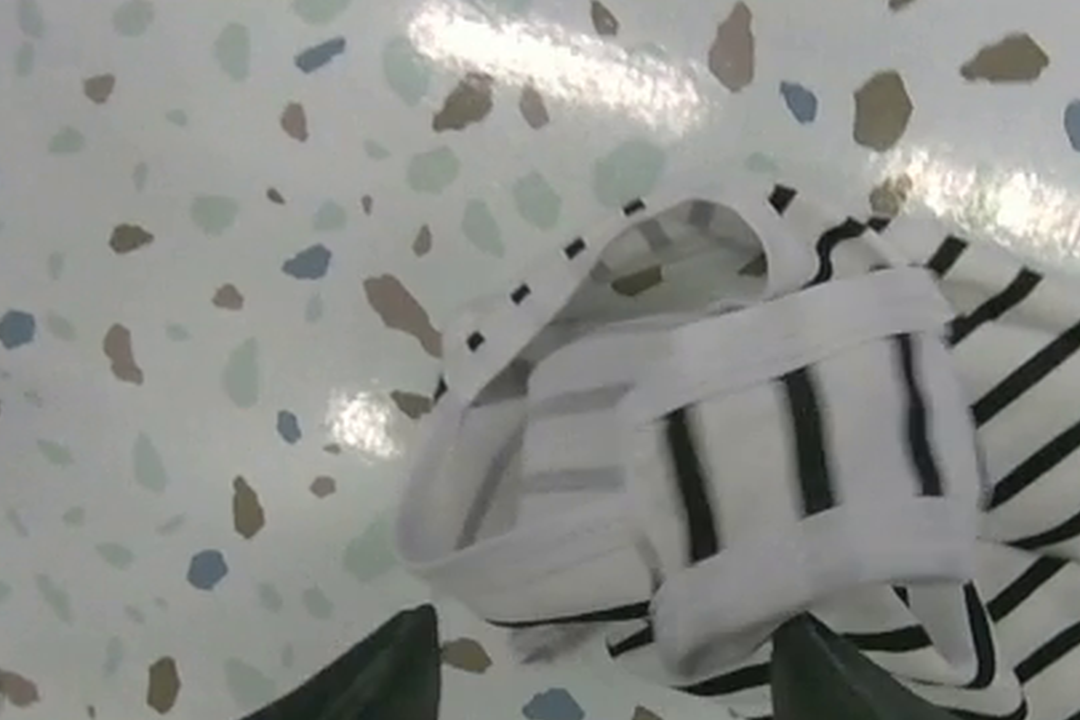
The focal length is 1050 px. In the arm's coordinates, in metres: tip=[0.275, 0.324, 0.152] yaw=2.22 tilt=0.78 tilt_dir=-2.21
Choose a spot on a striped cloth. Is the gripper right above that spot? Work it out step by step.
Striped cloth: pixel (1062, 428)
Going straight down, the gripper lands at: (746, 505)
Error right in the image ≈ 0.078 m
Error up in the image ≈ 0.024 m
Image right, in the arm's axes = (cos(yaw), sin(yaw)) = (cos(2.22), sin(2.22)) = (-0.605, 0.797)
Image up, in the arm's axes = (-sin(yaw), cos(yaw)) = (-0.797, -0.605)
Move = error right × image right + error up × image up = 0.078 × (-0.605, 0.797) + 0.024 × (-0.797, -0.605) = (-0.066, 0.048) m
New position = tip + move = (0.275, 0.324) + (-0.066, 0.048) = (0.209, 0.372) m
Length of the move = √((-0.066)² + 0.048²) = 0.082 m
Lined up (within 0.02 m)? 0.082 ≥ 0.02, so no
